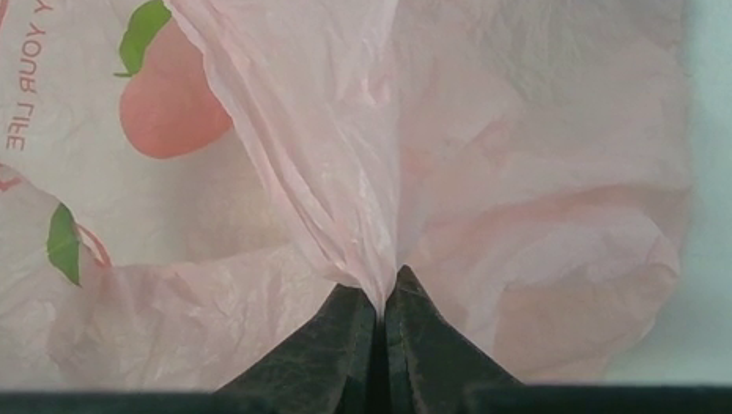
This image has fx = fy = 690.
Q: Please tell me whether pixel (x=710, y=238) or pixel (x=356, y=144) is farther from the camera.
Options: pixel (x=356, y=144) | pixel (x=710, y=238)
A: pixel (x=710, y=238)
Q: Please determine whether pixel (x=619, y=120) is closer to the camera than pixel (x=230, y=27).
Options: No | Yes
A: No
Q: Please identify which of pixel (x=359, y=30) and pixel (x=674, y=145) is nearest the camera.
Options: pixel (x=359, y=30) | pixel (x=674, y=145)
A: pixel (x=359, y=30)
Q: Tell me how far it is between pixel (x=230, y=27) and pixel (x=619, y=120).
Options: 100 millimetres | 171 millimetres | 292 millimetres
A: 171 millimetres
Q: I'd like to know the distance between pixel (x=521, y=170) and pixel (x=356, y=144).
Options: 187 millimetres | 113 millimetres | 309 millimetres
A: 113 millimetres
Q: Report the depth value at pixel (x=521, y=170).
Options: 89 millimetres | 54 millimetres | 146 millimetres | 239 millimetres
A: 239 millimetres
